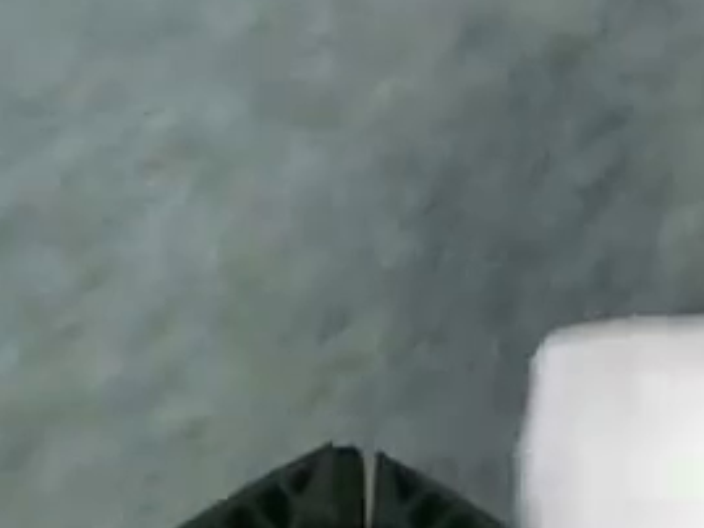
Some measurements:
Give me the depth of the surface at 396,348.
It's roughly 8.9 inches from the lens.

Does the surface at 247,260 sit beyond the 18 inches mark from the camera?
No

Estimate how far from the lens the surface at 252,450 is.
It's roughly 8.7 inches from the lens.

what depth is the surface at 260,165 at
Maybe 9.2 inches.

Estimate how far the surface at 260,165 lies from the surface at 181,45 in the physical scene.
They're about 1.2 inches apart.

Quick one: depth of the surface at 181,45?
It's 9.5 inches away.

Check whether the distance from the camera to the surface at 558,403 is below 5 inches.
No

